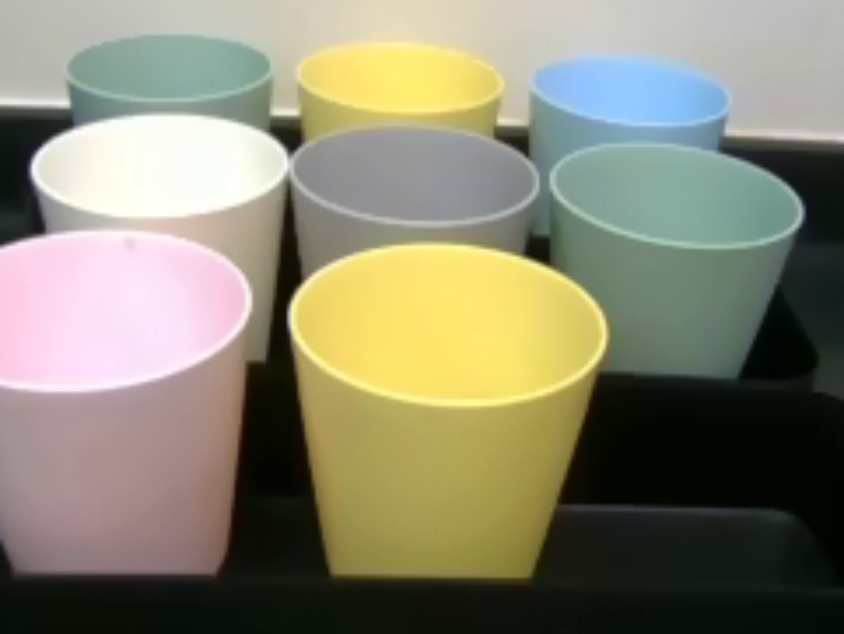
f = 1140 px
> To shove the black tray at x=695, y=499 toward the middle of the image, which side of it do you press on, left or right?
Right.
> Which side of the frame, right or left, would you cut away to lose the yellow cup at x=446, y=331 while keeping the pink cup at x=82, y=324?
Right.
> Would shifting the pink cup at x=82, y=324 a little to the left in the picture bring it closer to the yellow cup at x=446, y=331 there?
No.
